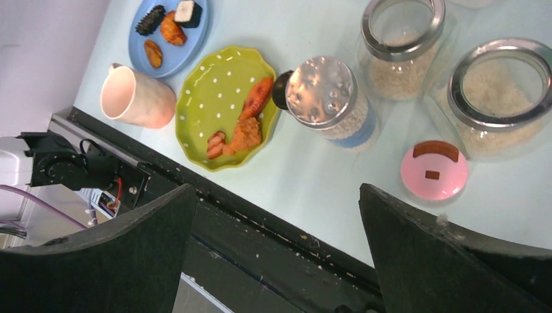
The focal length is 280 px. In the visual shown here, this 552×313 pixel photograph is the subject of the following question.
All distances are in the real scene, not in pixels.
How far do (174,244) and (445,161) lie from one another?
197mm

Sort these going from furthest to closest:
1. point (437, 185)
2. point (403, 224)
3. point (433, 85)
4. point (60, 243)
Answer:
1. point (433, 85)
2. point (437, 185)
3. point (403, 224)
4. point (60, 243)

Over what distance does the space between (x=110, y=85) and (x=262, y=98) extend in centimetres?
27.3

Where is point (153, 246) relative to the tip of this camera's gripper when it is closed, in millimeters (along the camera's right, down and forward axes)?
(-44, 14, -50)

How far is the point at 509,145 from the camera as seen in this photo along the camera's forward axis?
24.7 centimetres

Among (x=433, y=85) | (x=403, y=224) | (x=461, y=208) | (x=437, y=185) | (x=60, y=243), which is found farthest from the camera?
(x=433, y=85)

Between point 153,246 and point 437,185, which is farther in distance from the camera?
point 437,185

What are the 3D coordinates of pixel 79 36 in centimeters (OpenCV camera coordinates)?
(-49.2, -29.9, 68.6)

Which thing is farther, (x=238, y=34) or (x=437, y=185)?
(x=238, y=34)

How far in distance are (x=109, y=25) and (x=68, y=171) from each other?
1.267 ft

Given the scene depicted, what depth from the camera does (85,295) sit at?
0.07 metres

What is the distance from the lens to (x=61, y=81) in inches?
27.03

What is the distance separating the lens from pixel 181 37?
49.9cm

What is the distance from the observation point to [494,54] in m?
0.21

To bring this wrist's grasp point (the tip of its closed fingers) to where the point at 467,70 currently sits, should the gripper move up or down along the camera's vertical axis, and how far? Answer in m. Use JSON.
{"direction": "up", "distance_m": 0.085}

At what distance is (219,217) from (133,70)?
0.872ft

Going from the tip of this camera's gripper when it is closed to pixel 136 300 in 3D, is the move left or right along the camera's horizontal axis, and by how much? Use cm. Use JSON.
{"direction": "left", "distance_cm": 4.4}

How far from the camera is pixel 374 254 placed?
126 millimetres

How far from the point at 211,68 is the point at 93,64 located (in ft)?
1.25

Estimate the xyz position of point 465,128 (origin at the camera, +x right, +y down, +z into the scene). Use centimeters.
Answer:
(15.3, -2.4, 22.7)

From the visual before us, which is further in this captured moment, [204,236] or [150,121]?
[150,121]

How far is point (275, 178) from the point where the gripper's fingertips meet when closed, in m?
0.25

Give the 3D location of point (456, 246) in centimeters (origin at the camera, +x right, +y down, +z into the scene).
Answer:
(4.5, 2.2, 7.0)

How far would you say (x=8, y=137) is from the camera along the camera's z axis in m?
0.41

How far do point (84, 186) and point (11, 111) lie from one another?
1.120ft

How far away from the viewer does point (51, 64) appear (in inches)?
26.00

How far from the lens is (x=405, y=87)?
0.29 m
